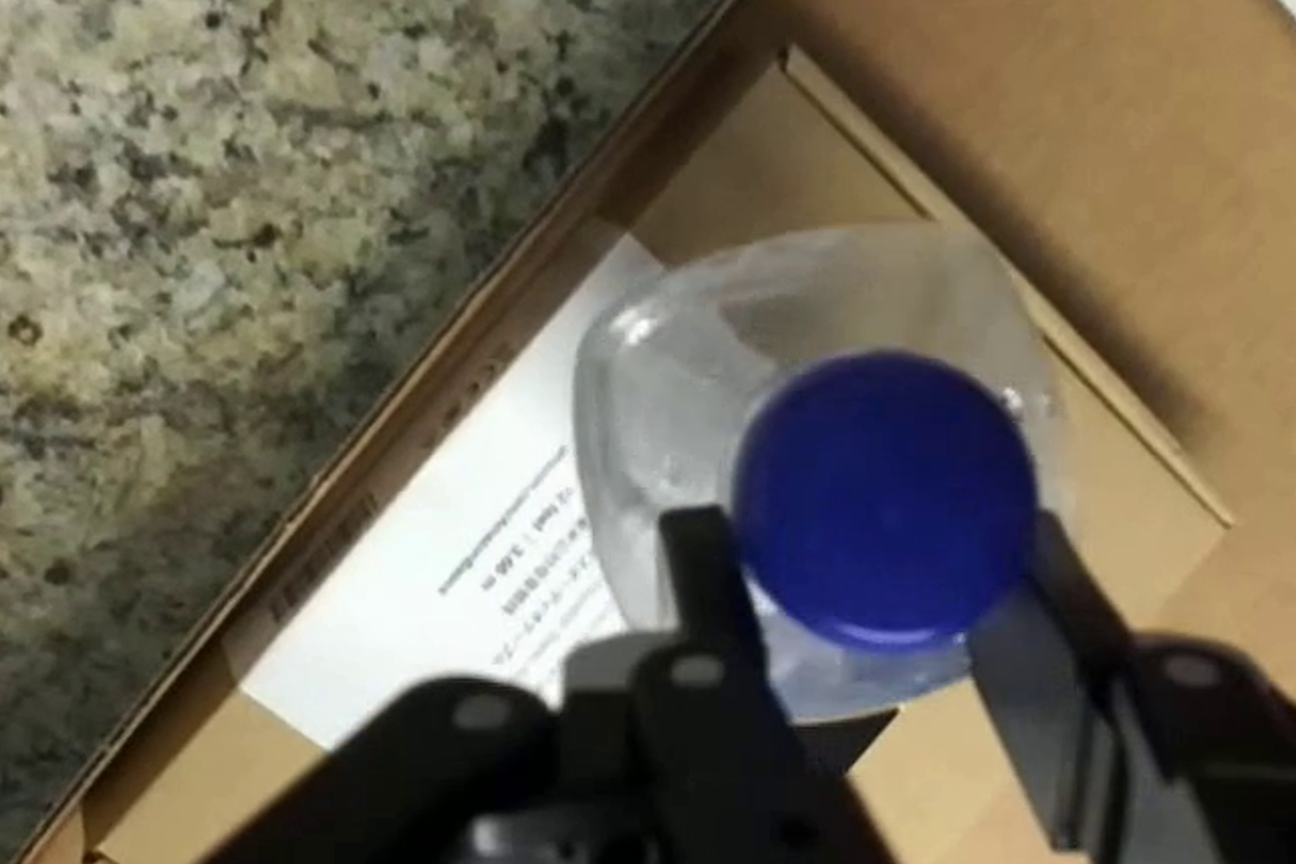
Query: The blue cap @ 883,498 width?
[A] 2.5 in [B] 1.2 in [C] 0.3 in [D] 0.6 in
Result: B
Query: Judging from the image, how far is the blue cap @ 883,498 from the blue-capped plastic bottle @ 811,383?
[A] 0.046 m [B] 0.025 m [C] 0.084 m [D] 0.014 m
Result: D
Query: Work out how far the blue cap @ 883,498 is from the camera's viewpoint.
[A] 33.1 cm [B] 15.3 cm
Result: B
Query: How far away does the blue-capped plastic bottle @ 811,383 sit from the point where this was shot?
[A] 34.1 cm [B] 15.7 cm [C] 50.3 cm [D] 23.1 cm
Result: B
